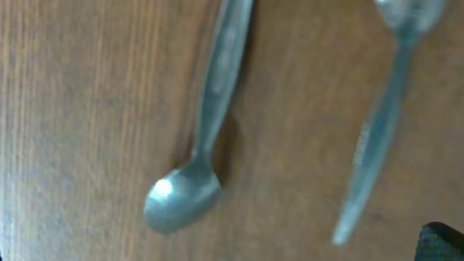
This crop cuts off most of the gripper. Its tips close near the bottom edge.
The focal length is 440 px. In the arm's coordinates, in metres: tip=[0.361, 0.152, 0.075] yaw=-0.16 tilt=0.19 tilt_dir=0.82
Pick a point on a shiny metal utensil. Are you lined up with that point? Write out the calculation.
Shiny metal utensil: at (185, 194)
Going straight down, the gripper lands at: (186, 116)
Gap right in the picture ≈ -0.001 m
Gap up in the picture ≈ -0.027 m
Picture right, in the arm's axes = (cos(yaw), sin(yaw)) = (cos(-0.16), sin(-0.16)) = (0.987, -0.159)
Picture up, in the arm's axes = (-sin(yaw), cos(yaw)) = (0.159, 0.987)
Move = gap right * picture right + gap up * picture up = -0.001 * (0.987, -0.159) + (-0.027) * (0.159, 0.987) = (-0.005, -0.026) m
New position = tip + move = (0.361, 0.152) + (-0.005, -0.026) = (0.356, 0.126) m
Length of the move = sqrt((-0.005)^2 + (-0.026)^2) = 0.026 m
Lined up (within 0.02 m)? 0.026 >= 0.02, so no
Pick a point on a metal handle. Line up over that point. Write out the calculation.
Metal handle: at (232, 23)
Going straight down, the gripper lands at: (186, 116)
Gap right in the picture ≈ 0.017 m
Gap up in the picture ≈ 0.037 m
Picture right, in the arm's axes = (cos(yaw), sin(yaw)) = (cos(-0.16), sin(-0.16)) = (0.987, -0.159)
Picture up, in the arm's axes = (-sin(yaw), cos(yaw)) = (0.159, 0.987)
Move = gap right * picture right + gap up * picture up = 0.017 * (0.987, -0.159) + 0.037 * (0.159, 0.987) = (0.023, 0.034) m
New position = tip + move = (0.361, 0.152) + (0.023, 0.034) = (0.384, 0.186) m
Length of the move = sqrt(0.023^2 + 0.034^2) = 0.041 m
Lined up to begin with (within 0.02 m)? 0.041 >= 0.02, so no
